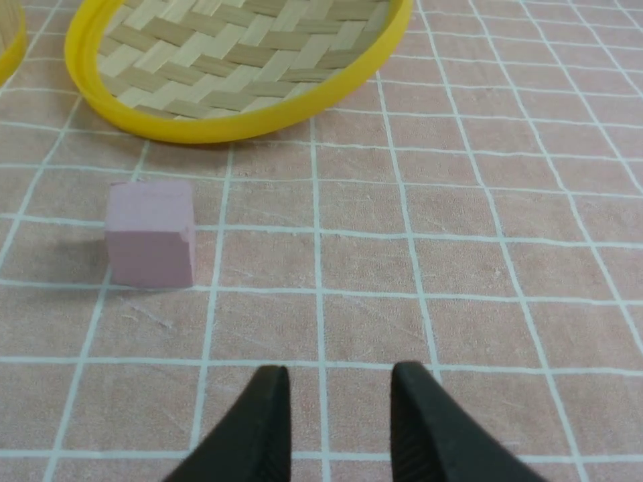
> farther from camera: the point at [71, 182] than the point at [363, 414]? (Y/N)
Y
> how far away is the point at [33, 58] from the point at [71, 182]
Measure in inches.
Roughly 5.6 inches
> ok so the point at [293, 118] and the point at [33, 58], which one is further away from the camera in this shot
The point at [33, 58]
> Which lies at the greater depth: the point at [266, 378] or the point at [458, 195]?
The point at [458, 195]
> How far from the camera would you say the point at [470, 225] is? Measure in inches.
Roughly 12.3 inches
> What's the spatial distance between the point at [293, 118] and the point at [266, 378]? Measure in inches.
Roughly 9.2 inches
> How much is the distance from the point at [458, 195] to the point at [363, 414]? Measure in inches.
Roughly 5.7 inches
